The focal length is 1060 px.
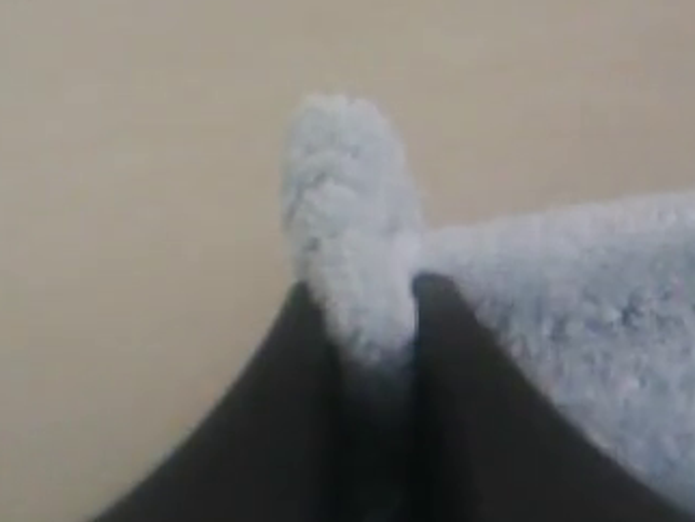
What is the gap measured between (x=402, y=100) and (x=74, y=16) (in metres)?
0.162

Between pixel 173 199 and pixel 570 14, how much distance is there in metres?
0.165

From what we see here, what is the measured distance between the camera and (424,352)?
99 millimetres

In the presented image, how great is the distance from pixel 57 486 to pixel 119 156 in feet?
0.411

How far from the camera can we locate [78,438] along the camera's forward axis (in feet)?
1.266

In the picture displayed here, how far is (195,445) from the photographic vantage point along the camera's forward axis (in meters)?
0.084

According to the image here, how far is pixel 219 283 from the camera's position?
389 mm

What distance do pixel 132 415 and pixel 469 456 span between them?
1.034ft

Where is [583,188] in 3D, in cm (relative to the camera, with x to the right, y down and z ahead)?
(8.0, -2.4, 35.7)

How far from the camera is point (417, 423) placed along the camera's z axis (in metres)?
0.096

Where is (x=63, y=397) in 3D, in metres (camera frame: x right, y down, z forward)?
(-0.101, 0.048, 0.393)

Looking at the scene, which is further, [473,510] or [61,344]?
[61,344]

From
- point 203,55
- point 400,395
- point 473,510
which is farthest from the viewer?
point 203,55

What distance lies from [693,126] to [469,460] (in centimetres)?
29.8

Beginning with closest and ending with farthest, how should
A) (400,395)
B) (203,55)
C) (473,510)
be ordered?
1. (473,510)
2. (400,395)
3. (203,55)

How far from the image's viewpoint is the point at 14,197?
43.3 centimetres

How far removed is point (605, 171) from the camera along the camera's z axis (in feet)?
1.170

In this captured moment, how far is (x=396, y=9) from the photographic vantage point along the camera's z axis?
406 mm

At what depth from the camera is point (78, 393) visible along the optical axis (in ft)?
1.286

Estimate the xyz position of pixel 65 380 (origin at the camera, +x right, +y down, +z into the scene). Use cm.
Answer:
(-10.1, 4.2, 39.5)

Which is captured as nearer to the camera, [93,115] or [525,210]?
[525,210]

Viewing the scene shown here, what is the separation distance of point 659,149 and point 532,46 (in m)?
0.062
